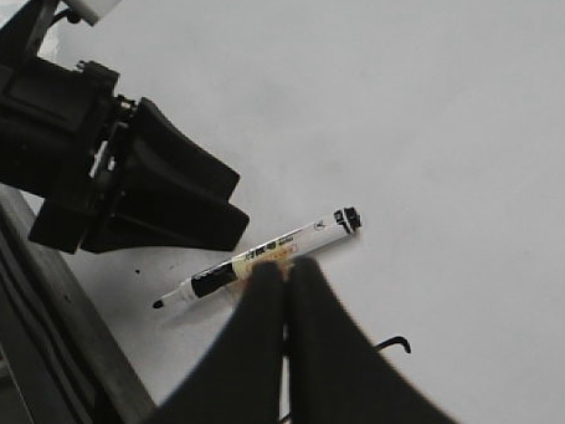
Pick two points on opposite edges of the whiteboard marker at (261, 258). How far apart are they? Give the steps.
Actual size ≈ 14.9 cm
Opposite edges: (153, 306), (359, 216)
Size in pixels = sqrt((359 - 153)^2 + (306 - 216)^2) = 225 px
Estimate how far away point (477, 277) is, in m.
0.32
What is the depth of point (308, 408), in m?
0.07
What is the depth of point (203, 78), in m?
0.50
